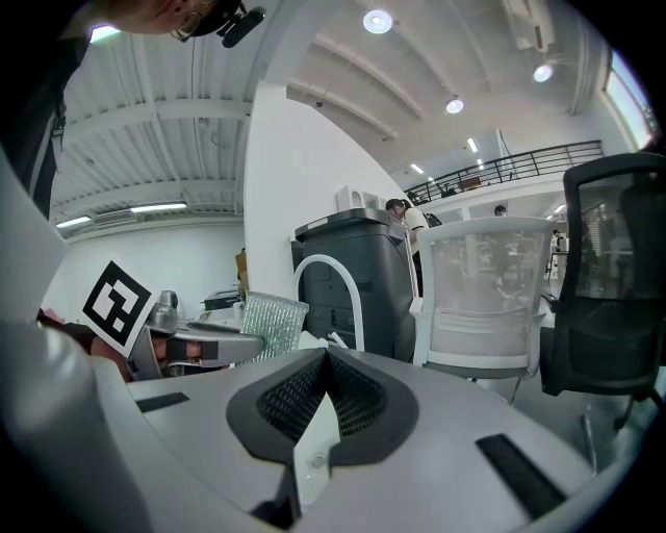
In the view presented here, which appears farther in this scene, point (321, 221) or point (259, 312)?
point (321, 221)

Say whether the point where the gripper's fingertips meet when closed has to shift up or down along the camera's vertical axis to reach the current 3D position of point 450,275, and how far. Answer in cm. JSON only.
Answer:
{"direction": "up", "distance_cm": 4.5}

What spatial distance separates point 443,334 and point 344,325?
0.42 meters

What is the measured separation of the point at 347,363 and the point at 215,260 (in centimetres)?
416.0

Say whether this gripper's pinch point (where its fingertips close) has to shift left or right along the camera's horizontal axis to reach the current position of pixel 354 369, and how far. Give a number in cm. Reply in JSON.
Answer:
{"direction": "right", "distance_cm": 2.2}

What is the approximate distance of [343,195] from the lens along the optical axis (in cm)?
207.0

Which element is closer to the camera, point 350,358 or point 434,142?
point 350,358

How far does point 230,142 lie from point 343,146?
174.6cm

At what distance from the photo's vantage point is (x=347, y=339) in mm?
711

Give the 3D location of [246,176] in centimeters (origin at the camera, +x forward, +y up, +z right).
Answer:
(76.2, 55.3, -46.2)

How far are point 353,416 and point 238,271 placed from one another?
196.7 cm

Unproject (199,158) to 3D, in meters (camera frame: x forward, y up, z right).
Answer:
(1.666, 1.723, -1.923)

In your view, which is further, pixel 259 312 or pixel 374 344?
pixel 374 344

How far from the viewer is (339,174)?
2.09m

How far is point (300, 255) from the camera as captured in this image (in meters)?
0.96

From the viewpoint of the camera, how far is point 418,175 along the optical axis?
179.15 inches

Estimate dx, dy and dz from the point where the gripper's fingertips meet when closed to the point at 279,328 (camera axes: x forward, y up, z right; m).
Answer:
(0.072, -0.013, -0.050)

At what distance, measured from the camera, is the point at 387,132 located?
4056 millimetres

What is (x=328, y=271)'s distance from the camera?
76.1 centimetres

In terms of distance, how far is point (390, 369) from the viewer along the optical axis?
71 mm

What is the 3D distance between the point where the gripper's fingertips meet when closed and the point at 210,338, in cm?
11.8

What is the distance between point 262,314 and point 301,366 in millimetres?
122

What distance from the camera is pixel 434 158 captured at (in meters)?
3.89

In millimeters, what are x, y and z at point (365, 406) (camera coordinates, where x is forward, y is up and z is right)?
(66, -69, 20)

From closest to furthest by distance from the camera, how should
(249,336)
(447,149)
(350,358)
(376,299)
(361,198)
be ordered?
(350,358)
(249,336)
(376,299)
(361,198)
(447,149)

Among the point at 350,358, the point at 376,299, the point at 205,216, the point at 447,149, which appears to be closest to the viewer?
the point at 350,358

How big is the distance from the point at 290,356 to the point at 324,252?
700 mm
